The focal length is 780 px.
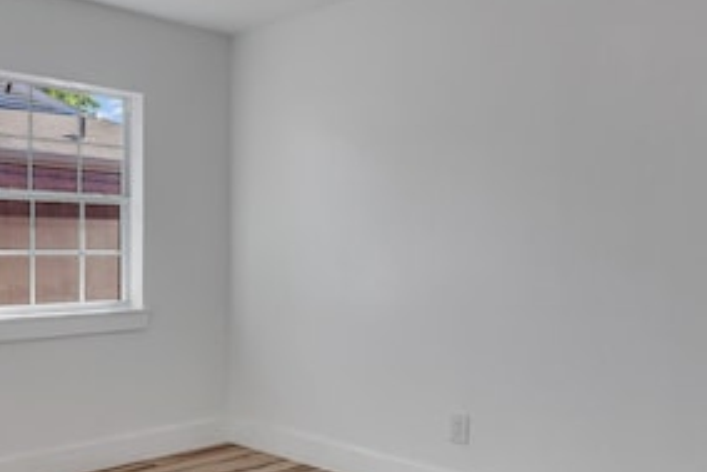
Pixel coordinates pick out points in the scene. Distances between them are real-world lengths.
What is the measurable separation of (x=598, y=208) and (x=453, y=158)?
73 cm

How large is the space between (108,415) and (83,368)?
0.31 m

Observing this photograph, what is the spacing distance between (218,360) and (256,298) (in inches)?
18.5

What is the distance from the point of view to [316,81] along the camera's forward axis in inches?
168

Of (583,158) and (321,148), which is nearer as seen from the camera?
(583,158)

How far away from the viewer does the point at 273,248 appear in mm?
4472

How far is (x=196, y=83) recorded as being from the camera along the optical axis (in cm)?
453

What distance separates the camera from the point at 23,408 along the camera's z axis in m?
3.67

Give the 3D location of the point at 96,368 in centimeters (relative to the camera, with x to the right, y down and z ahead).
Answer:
(-138, 71, 399)

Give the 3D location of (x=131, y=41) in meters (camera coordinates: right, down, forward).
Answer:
(-1.23, -1.07, 4.17)

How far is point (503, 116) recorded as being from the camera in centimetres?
354

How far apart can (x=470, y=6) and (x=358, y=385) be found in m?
1.93

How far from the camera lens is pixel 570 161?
11.0 ft

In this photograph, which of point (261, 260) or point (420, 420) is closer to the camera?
point (420, 420)

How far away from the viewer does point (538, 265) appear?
11.2 ft

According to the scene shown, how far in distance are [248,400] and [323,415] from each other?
1.97 ft

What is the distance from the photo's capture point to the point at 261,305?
4526mm

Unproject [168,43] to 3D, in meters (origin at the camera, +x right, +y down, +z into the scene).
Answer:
(-1.07, -1.10, 4.37)

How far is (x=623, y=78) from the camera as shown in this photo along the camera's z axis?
3206 millimetres

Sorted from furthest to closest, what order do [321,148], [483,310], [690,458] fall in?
[321,148] > [483,310] > [690,458]

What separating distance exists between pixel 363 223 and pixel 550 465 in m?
1.45

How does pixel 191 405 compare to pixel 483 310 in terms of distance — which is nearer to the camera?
pixel 483 310

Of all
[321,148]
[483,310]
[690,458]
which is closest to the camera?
[690,458]
